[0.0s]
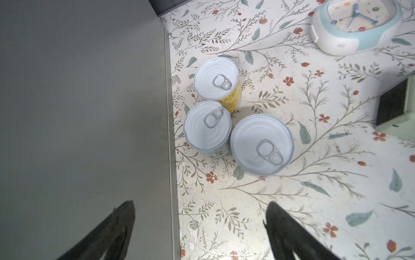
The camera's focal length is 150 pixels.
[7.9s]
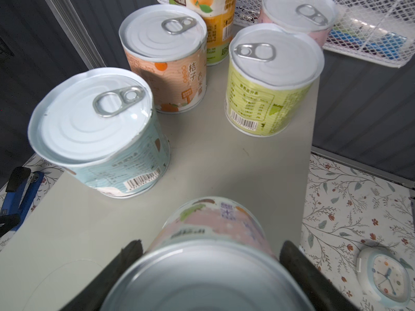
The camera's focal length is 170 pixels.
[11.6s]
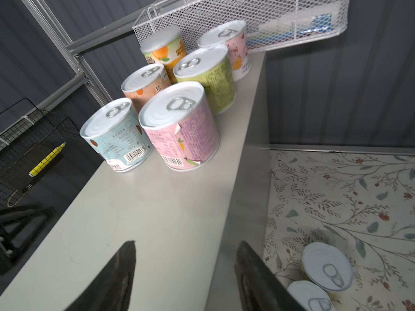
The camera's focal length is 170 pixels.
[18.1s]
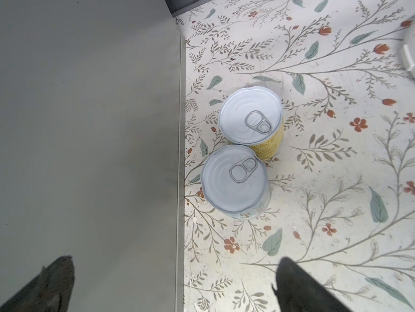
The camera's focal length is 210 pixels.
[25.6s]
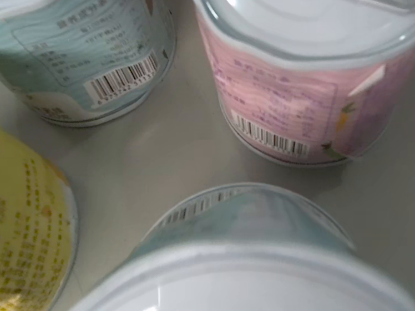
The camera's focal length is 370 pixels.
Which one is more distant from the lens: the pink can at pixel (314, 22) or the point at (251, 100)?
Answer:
the point at (251, 100)
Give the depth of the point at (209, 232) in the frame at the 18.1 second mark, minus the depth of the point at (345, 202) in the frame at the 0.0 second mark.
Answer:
10.6 cm
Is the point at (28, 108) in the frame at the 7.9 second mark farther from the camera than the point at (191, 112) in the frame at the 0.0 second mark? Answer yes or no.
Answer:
yes
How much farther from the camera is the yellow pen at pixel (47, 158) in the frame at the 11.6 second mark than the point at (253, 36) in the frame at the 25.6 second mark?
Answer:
36.6 cm
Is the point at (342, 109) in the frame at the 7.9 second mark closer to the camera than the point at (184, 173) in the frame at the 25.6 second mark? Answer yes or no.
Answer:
no
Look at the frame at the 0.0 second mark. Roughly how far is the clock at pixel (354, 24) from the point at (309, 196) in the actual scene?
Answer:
24.9 cm
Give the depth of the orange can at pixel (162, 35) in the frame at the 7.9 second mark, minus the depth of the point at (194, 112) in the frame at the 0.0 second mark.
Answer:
-7.9 cm
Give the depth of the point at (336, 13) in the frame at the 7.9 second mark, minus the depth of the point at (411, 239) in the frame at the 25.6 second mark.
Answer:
4.0 cm
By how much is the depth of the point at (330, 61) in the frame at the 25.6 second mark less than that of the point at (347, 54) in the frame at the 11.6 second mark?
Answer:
33.4 cm
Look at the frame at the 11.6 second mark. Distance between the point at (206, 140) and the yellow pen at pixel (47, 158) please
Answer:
54.4 cm
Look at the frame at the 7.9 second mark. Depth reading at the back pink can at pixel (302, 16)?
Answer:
16.3 cm
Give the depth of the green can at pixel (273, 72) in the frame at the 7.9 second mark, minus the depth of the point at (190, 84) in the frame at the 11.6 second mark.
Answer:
-5.8 cm
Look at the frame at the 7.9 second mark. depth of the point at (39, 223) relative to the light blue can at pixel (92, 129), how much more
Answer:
3.4 cm
